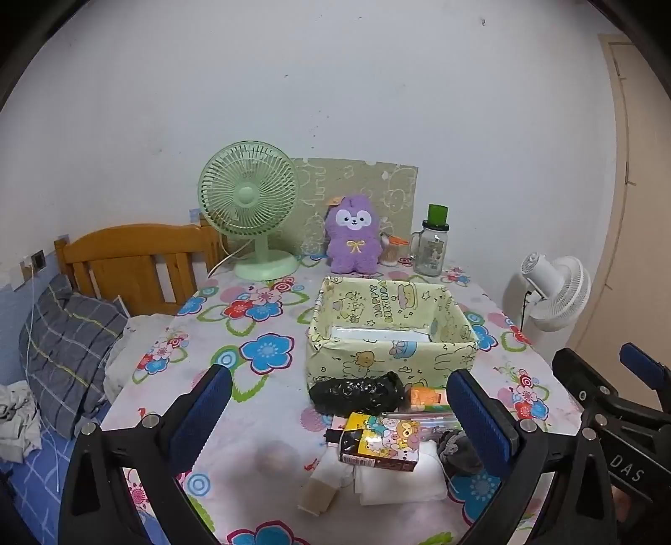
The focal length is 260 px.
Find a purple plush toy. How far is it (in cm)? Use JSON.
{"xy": [352, 224], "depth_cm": 62.9}
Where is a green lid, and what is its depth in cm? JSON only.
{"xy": [436, 216], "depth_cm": 59.1}
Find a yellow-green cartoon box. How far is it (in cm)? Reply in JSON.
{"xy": [394, 305], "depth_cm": 39.9}
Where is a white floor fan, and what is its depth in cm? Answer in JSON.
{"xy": [550, 277], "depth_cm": 62.2}
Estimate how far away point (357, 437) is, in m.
0.21
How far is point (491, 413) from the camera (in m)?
0.07
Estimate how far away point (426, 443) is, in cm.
22.7
